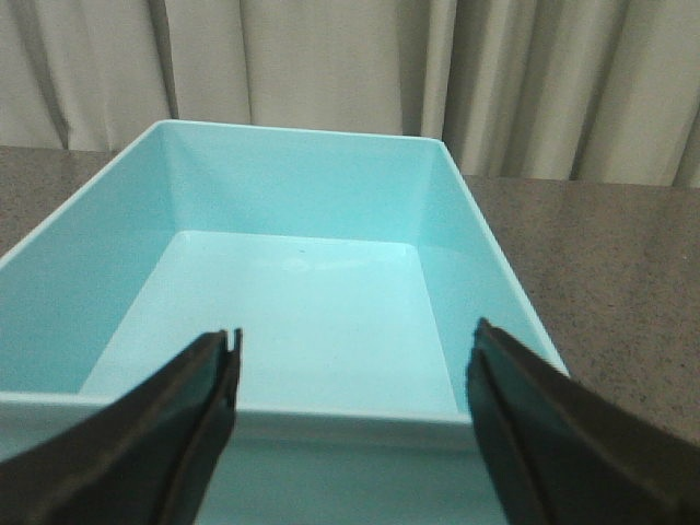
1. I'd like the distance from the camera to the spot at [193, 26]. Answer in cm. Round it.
~59 cm
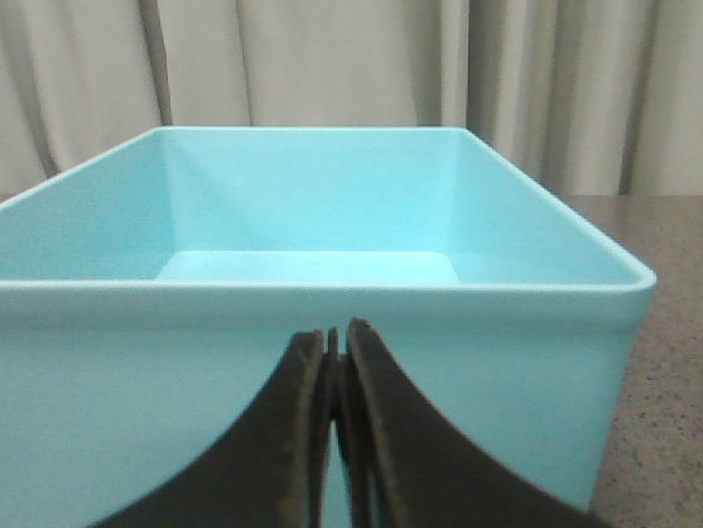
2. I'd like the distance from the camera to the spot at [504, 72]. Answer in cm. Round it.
~67 cm
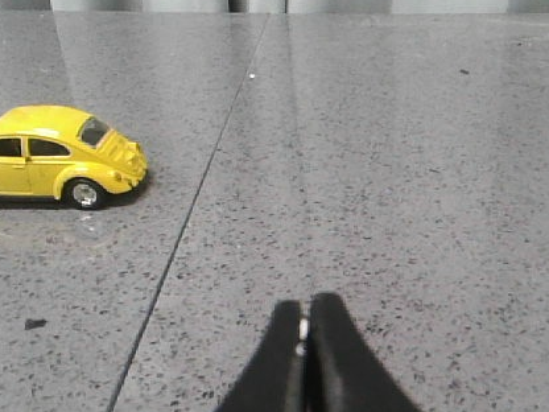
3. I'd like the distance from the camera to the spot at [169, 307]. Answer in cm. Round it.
~25 cm
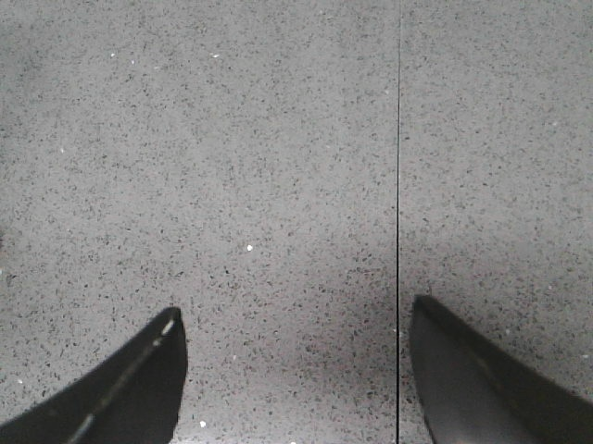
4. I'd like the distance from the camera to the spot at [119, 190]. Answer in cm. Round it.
~36 cm
